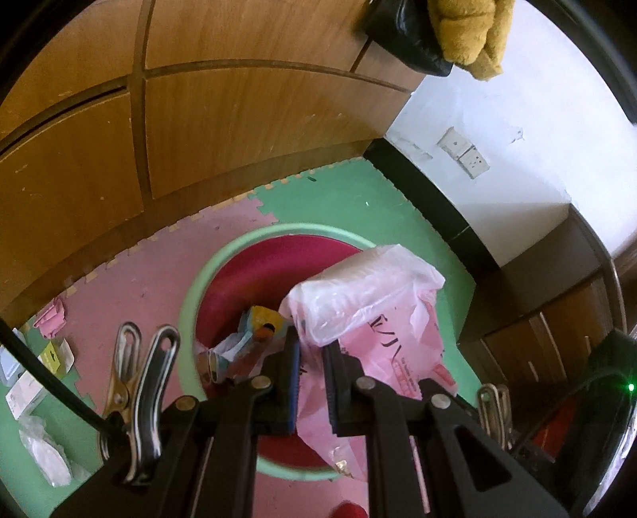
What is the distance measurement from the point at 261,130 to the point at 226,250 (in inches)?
11.87

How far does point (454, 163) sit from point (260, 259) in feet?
2.553

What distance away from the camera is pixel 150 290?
0.387 m

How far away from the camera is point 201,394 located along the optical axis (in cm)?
13.6

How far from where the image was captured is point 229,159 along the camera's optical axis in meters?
0.393

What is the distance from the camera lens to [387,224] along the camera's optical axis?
0.733 m

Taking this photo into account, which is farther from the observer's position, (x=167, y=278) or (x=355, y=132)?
(x=355, y=132)

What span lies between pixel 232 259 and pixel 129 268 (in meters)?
0.335

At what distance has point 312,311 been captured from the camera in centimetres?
10.3

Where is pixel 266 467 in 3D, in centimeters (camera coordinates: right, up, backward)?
(-3.0, -13.8, -12.9)

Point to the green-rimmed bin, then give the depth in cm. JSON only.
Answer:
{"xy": [191, 295], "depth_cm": 16.7}

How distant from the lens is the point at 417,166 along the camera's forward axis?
773 mm

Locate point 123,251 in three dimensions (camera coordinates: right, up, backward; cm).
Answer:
(-38.0, 4.1, -39.4)

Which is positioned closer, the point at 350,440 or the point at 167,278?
the point at 350,440

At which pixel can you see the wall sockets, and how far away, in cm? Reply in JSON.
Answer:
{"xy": [464, 151], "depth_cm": 62.4}

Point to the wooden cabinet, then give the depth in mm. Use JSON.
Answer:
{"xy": [238, 119], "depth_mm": 322}

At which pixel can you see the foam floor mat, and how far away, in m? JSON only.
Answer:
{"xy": [358, 195], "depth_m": 0.744}

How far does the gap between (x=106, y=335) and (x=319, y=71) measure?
605mm

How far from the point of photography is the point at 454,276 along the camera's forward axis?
0.755 m

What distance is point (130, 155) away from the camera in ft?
0.745

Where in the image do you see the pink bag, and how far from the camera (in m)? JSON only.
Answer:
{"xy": [370, 302], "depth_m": 0.105}

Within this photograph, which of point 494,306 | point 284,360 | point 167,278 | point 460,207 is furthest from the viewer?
point 460,207
